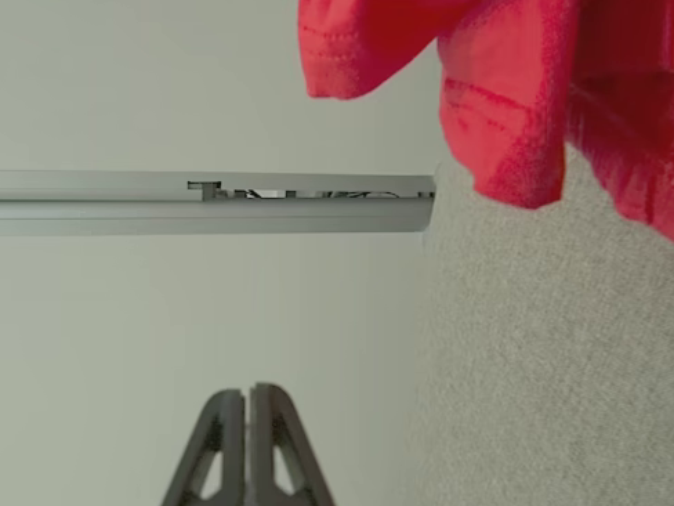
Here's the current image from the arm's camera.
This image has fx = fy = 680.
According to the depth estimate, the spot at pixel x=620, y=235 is 213 mm from the camera.
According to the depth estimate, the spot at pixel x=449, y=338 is 343 mm from the camera.
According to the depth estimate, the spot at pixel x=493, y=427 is 286 mm from the camera.
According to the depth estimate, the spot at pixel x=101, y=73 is 588 mm from the camera.
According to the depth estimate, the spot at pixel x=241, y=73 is 614 mm from the camera.
